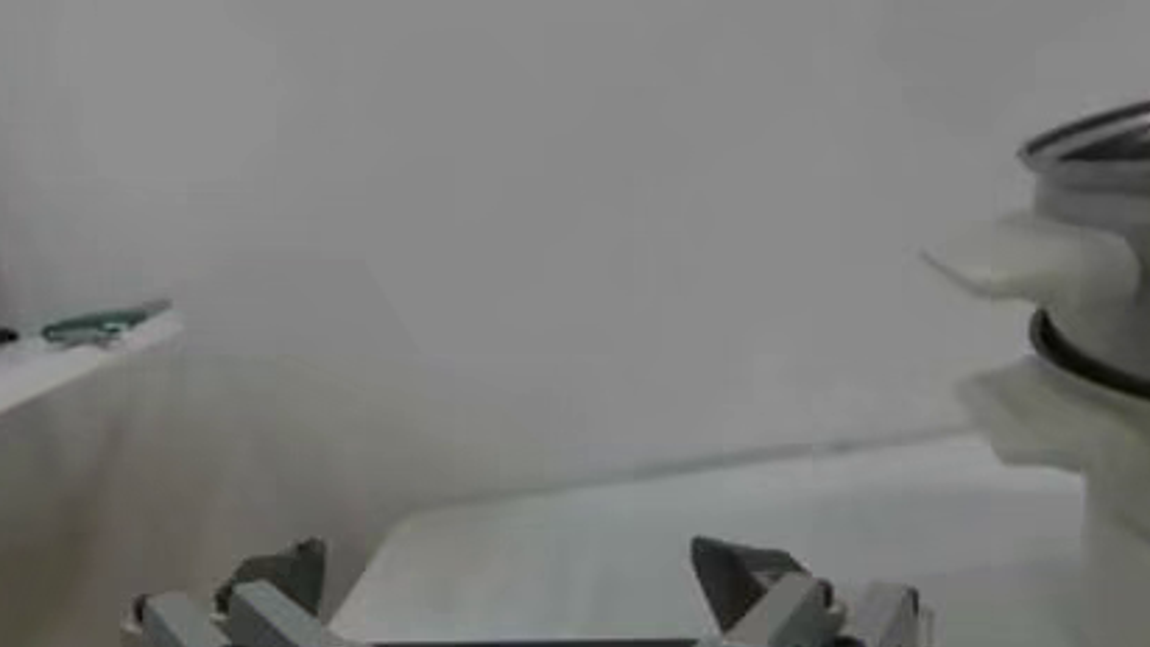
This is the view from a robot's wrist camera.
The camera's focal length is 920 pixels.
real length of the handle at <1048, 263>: 0.063 m
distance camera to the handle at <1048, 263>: 0.285 m
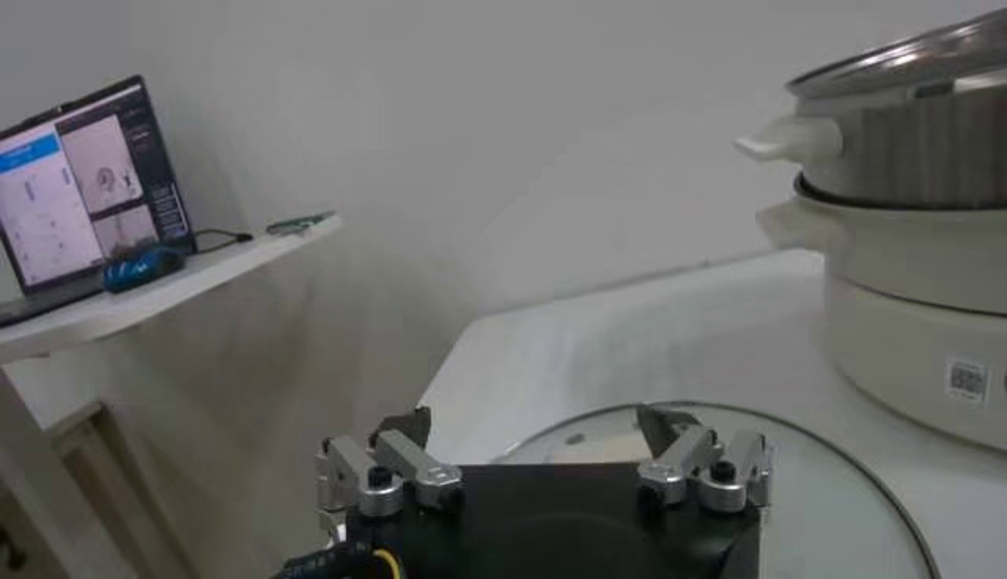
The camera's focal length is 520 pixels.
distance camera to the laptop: 0.794 m
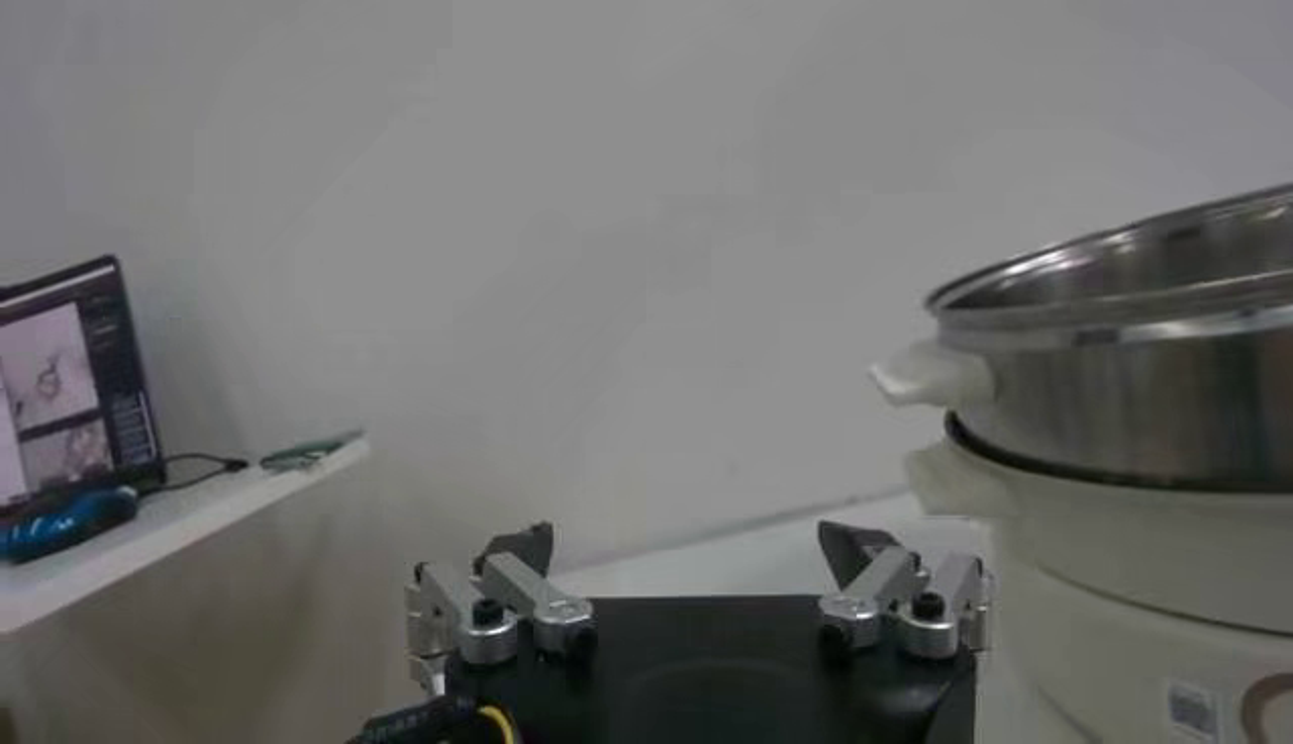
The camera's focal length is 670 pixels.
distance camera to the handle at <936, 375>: 0.310 m
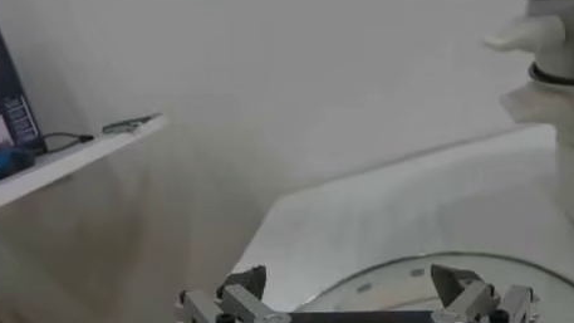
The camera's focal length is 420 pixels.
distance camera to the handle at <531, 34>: 0.298 m
